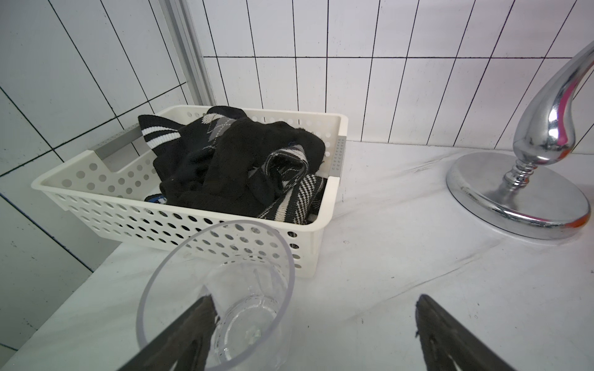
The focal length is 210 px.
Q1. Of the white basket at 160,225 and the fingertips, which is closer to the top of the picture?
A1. The white basket at 160,225 is closer to the top edge than the fingertips.

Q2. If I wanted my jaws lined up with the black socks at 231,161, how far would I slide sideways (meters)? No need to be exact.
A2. 0.08 meters to the left, approximately.

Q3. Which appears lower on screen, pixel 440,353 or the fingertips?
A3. In the photo, pixel 440,353 appears lower than the fingertips.

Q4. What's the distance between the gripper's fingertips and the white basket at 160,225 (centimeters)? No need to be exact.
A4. Estimated at 18 centimeters.

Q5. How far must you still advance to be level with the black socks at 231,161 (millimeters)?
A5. 155 millimeters along the approach axis.

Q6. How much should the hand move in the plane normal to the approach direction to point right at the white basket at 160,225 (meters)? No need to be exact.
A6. Shift 0.14 meters to the left and 0.04 meters down.

